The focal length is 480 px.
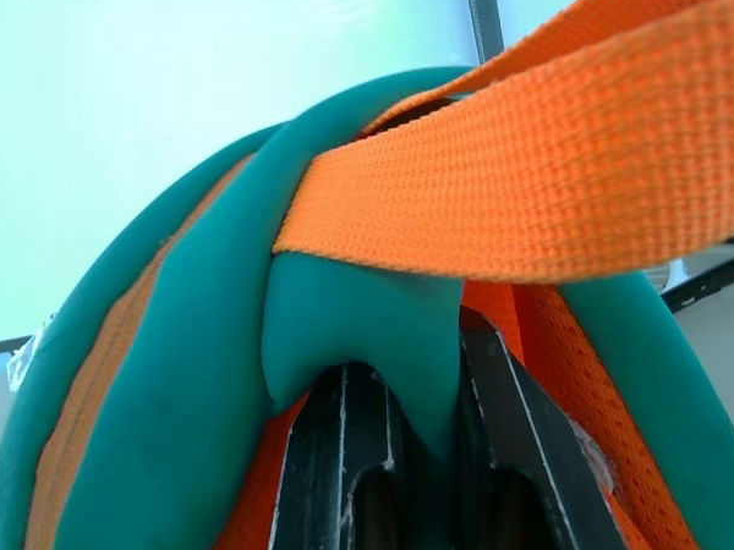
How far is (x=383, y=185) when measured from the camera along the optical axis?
2.60 inches

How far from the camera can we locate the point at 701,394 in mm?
93

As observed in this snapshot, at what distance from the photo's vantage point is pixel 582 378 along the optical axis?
0.320ft

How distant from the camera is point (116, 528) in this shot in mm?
73

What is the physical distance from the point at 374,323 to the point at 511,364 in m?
0.021

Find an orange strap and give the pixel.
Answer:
(564, 171)

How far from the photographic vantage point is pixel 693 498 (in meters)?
0.091

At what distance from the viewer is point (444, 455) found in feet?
0.232

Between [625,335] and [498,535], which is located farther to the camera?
[625,335]

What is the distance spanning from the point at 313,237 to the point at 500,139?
0.032 meters

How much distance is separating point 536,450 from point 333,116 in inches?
2.67

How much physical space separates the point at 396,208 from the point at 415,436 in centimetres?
3.3

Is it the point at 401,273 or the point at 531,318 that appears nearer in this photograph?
the point at 401,273

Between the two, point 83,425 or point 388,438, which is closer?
point 388,438

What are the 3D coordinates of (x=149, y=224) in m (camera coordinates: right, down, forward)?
(-0.050, -0.012, 0.111)

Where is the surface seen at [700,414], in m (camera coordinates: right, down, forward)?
(0.063, 0.027, 0.091)

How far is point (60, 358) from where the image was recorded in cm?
9.9

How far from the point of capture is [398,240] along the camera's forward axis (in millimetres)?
62
